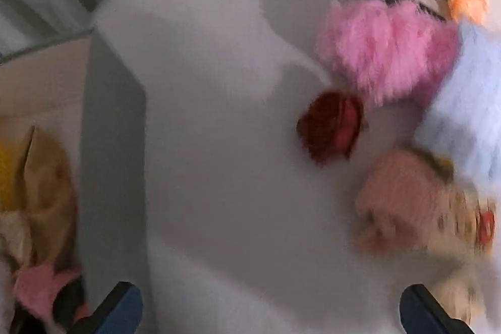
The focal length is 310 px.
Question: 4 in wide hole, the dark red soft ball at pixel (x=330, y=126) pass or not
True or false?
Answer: True

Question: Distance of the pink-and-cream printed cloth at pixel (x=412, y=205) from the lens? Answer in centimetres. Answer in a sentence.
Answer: Along the camera's viewing axis, the pink-and-cream printed cloth at pixel (x=412, y=205) is 18.5 cm out.

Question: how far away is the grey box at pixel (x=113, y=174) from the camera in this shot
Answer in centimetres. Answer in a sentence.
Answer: Relative to the camera, the grey box at pixel (x=113, y=174) sits at a depth of 17.0 cm.

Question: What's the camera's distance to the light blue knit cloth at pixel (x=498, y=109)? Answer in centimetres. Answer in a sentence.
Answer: The camera sees the light blue knit cloth at pixel (x=498, y=109) at a depth of 20.2 cm.

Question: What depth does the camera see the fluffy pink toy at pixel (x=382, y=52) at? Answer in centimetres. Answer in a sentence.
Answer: Along the camera's viewing axis, the fluffy pink toy at pixel (x=382, y=52) is 17.6 cm out.

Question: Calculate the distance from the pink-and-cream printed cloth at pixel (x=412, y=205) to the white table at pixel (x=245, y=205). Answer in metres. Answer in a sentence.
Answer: distance from the pink-and-cream printed cloth at pixel (x=412, y=205) to the white table at pixel (x=245, y=205) is roughly 0.117 m

